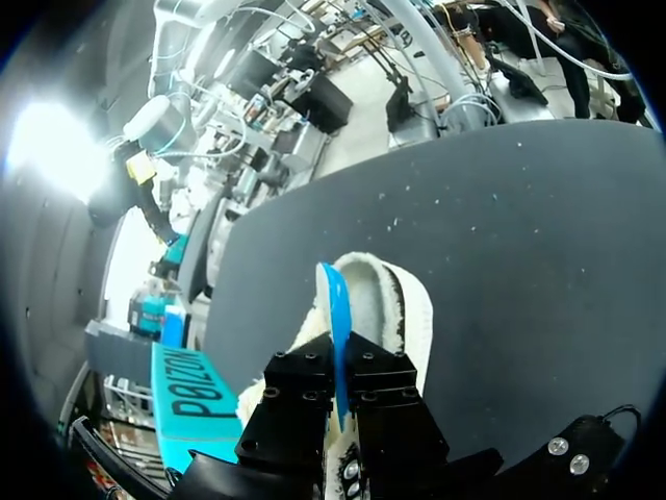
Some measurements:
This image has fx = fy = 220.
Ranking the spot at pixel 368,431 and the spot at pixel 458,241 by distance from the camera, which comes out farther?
The spot at pixel 458,241
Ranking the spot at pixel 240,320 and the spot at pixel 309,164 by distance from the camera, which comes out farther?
The spot at pixel 309,164
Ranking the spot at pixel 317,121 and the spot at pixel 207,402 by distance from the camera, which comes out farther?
The spot at pixel 317,121
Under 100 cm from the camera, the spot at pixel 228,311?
Yep
